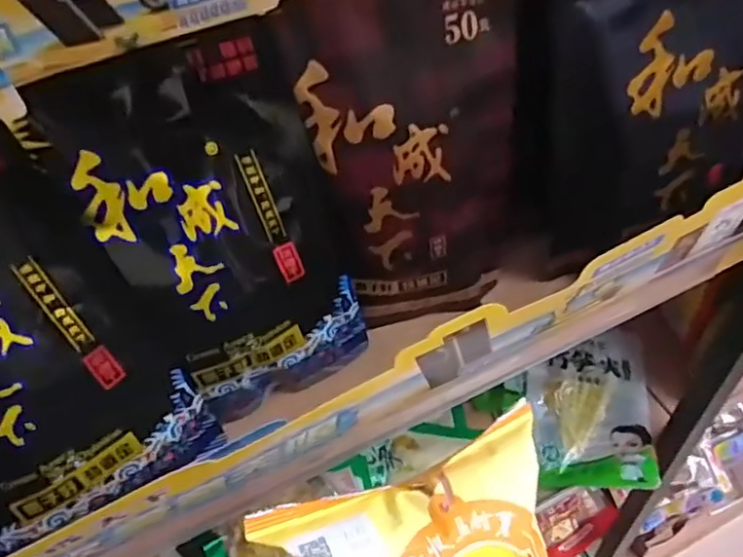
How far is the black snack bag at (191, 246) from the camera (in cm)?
33.9
